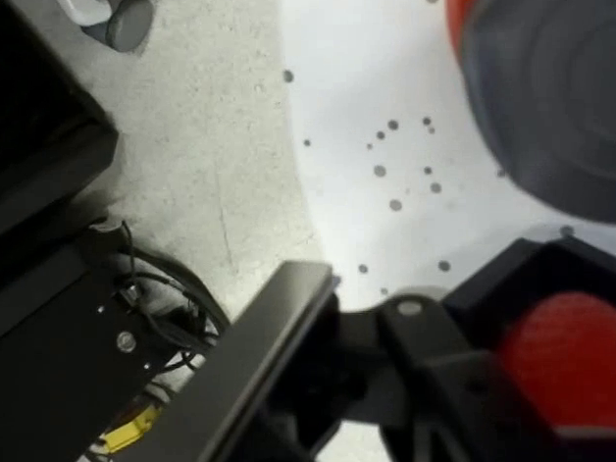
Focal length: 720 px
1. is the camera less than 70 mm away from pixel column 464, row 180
no
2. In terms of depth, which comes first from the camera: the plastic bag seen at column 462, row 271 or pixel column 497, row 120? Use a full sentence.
I'd need a view that shows the plastic bag, and this one doesn't.
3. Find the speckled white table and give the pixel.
column 350, row 73
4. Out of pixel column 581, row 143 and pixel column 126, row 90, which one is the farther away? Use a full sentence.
Looking at pixel column 581, row 143 and pixel column 126, row 90, the one further back is pixel column 126, row 90.
